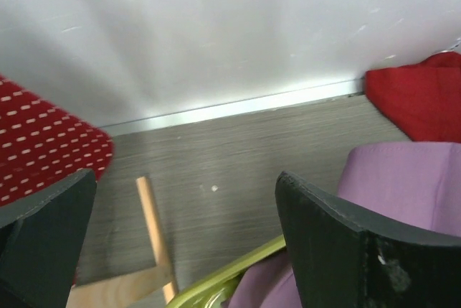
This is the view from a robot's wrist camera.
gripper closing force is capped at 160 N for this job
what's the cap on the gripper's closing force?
160 N
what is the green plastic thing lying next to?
it's lying next to the purple cloth.
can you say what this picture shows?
a gripper's two dark fingers are over a grey wood-look surface with some fabric pieces, wooden hanger-like parts and a green plastic item, in front of a pale wall.
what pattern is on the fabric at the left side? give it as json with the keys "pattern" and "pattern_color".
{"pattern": "polka dots", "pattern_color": "white"}
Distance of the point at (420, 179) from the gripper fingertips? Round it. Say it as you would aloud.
eight inches
